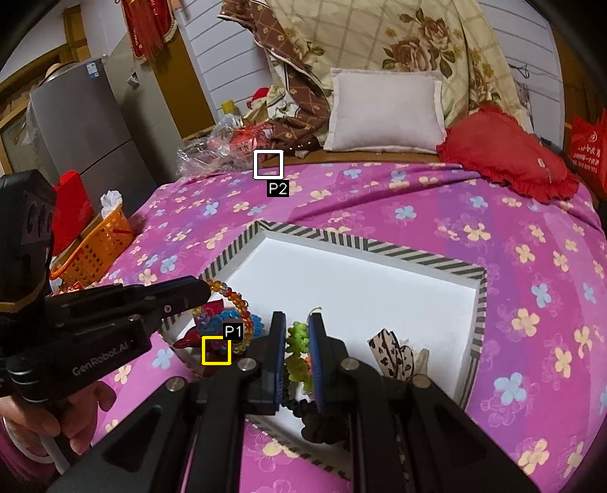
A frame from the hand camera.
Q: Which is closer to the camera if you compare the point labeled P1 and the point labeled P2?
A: the point labeled P1
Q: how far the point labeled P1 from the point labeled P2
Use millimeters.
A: 705 millimeters
